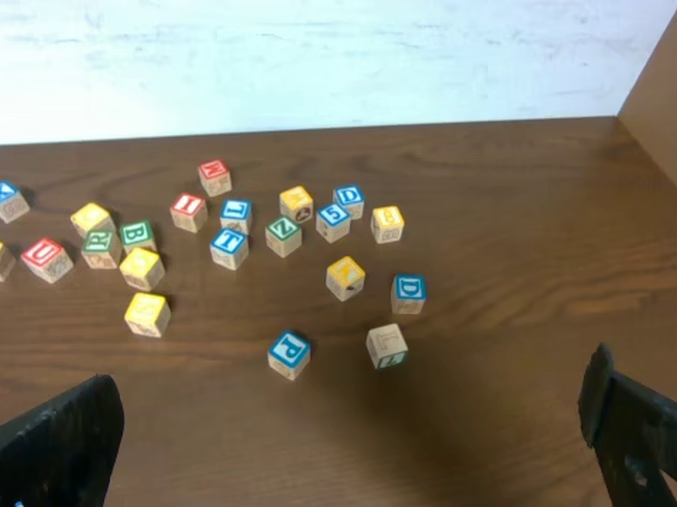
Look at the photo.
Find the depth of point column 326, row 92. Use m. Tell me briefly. The distance between the lens and point column 326, row 92 is 0.626 metres.
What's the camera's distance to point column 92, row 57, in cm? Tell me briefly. The camera is separated from point column 92, row 57 by 53.7 centimetres.
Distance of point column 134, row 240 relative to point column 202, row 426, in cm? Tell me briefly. Point column 202, row 426 and point column 134, row 240 are 20.9 centimetres apart.
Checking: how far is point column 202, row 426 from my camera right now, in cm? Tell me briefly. The range from the camera to point column 202, row 426 is 41.0 centimetres.
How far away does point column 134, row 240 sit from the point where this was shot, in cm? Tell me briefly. The distance from the camera to point column 134, row 240 is 49.0 centimetres.
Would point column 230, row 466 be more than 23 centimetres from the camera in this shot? Yes
